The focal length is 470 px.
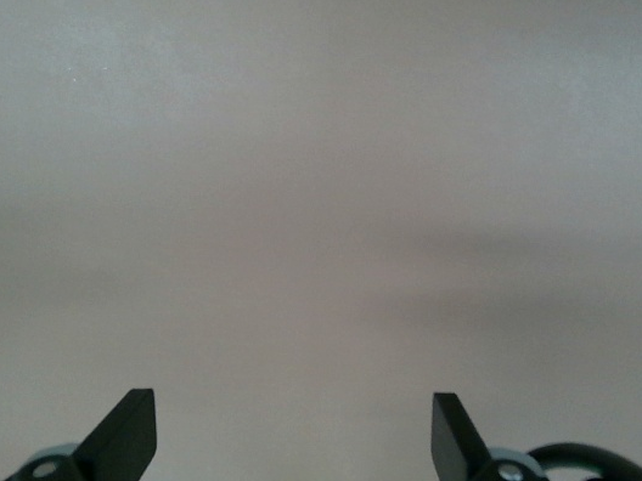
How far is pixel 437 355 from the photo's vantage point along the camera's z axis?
63.2 cm

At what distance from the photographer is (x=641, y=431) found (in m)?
0.657

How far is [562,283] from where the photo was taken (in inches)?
23.92

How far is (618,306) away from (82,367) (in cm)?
72.1

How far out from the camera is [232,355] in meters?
0.633

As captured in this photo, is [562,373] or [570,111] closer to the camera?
[570,111]

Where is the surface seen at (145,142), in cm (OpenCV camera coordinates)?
(-21.2, -11.8, 56.8)

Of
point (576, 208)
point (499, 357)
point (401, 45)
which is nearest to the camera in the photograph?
point (401, 45)

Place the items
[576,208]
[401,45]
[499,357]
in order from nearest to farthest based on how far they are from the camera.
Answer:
[401,45]
[576,208]
[499,357]

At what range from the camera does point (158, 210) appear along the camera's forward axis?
1.928ft

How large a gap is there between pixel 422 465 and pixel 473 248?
32.5cm

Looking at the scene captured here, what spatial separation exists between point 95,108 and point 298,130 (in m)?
0.243

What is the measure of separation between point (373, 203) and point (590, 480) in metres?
0.485

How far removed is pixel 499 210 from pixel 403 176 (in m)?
0.130

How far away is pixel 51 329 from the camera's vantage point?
626mm

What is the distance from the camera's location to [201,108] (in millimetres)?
558

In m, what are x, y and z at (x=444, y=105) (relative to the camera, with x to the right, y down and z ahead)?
(0.147, -0.162, 0.555)

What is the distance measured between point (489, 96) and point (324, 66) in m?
0.200

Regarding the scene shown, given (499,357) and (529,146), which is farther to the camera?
(499,357)

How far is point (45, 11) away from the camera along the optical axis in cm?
53.4

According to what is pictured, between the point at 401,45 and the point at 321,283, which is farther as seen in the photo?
the point at 321,283

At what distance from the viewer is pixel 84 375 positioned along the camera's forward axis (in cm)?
64.2

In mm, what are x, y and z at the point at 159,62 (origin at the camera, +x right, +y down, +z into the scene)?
(-188, -208, 546)
